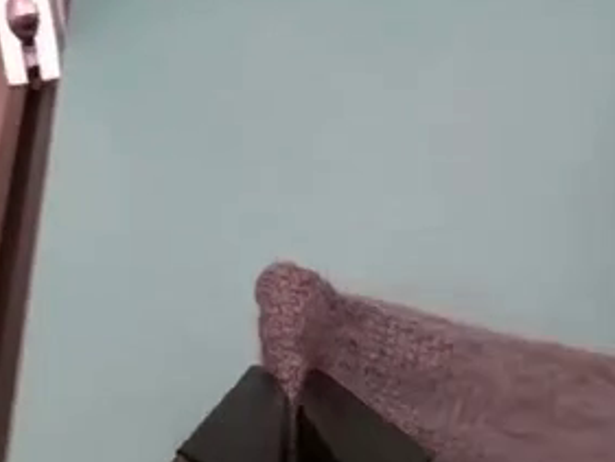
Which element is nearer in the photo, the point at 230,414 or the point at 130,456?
the point at 230,414

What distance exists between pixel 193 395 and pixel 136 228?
0.175 ft

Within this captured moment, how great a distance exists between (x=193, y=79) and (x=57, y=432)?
114 millimetres

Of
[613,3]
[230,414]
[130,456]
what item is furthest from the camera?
[613,3]

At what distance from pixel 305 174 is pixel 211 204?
0.028m

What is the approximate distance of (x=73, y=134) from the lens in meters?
0.214

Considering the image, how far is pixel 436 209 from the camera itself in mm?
194

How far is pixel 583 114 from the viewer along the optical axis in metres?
0.207

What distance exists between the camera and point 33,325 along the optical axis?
182mm

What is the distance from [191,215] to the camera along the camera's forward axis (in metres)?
0.197

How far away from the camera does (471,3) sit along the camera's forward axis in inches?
8.98

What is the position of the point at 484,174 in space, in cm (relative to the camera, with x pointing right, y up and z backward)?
(4.6, 1.5, -19.9)

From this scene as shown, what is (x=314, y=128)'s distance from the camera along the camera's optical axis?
8.25 inches

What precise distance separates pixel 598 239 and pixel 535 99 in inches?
1.80

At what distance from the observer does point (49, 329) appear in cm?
18.1

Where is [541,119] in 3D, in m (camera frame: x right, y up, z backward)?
(0.063, 0.030, -0.206)

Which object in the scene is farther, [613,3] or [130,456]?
[613,3]

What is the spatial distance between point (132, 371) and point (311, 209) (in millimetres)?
65

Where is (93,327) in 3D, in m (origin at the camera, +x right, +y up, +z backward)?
(-0.057, -0.026, -0.181)

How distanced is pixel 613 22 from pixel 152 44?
0.138 meters

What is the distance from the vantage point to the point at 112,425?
16.5cm

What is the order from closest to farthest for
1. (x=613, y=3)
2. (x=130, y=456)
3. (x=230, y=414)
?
(x=230, y=414) → (x=130, y=456) → (x=613, y=3)
